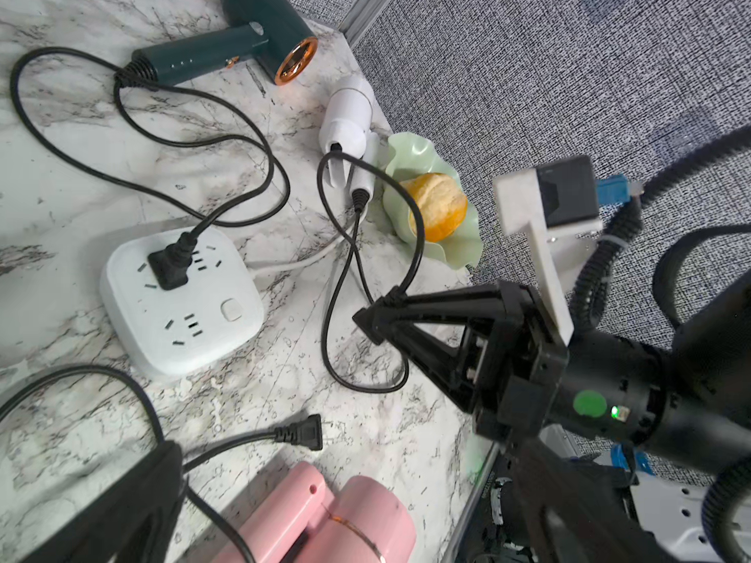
To slide the white power strip away from the centre of the photo, which side of it should I push, left or right?
Answer:
right
From the camera's view, which of the two is not the leftmost: the white power strip or the black plug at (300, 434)?
Answer:
the black plug
Suppose a robot drags the round button at (229, 309) a little to the left. Relative to the image, is that away from the centre or toward the centre?
Answer:
away from the centre
